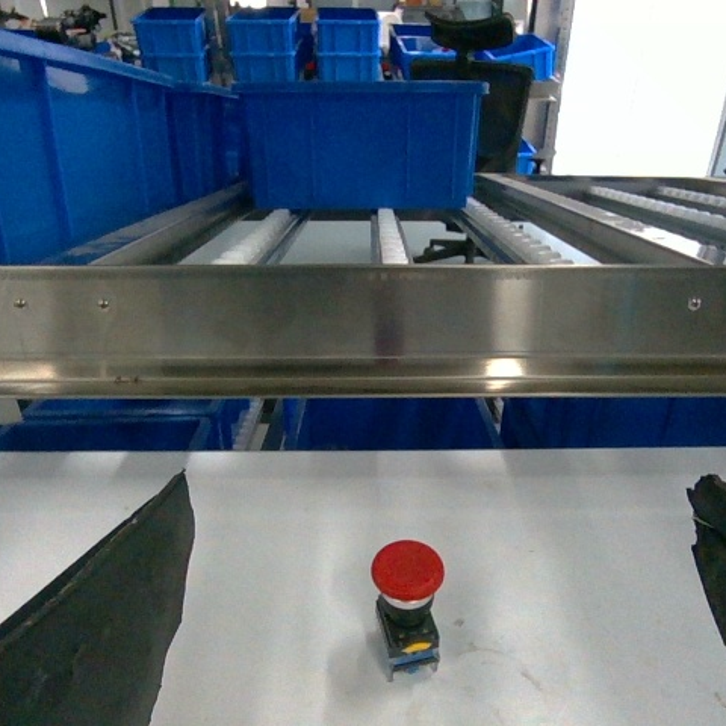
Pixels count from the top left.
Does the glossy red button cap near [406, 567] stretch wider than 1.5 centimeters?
yep
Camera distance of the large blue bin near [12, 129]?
The depth is 45.2 centimeters.
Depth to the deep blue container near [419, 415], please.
It's roughly 120.9 centimeters from the lens.
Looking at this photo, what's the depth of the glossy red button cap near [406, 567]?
Close to 31.7 centimeters.
